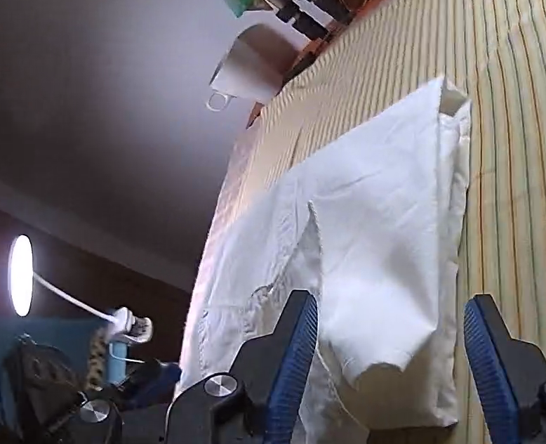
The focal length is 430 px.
**Question:** Is pixel (122,239) farther from the camera than pixel (415,7)? Format: JSON
**Answer:** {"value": true}

**Question:** What distance is pixel (447,74) from the camera at? Use feet. Format: JSON
**Answer:** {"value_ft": 0.9}

**Question:** Range to pixel (109,178)? Use feet. Format: JSON
**Answer:** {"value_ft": 4.1}

